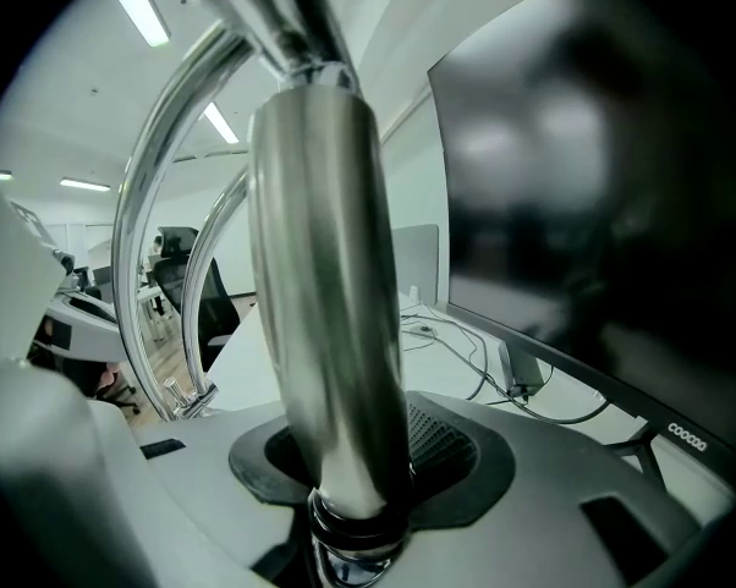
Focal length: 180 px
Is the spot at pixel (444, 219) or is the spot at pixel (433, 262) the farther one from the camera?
The spot at pixel (444, 219).

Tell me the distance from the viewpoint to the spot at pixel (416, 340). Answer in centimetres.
39.5 cm from the camera.

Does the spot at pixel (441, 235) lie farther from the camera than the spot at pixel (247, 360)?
Yes.

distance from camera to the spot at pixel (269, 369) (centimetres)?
The camera is 32.2 cm from the spot at pixel (269, 369).

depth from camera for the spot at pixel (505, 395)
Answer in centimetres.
Estimated at 20.7 cm.

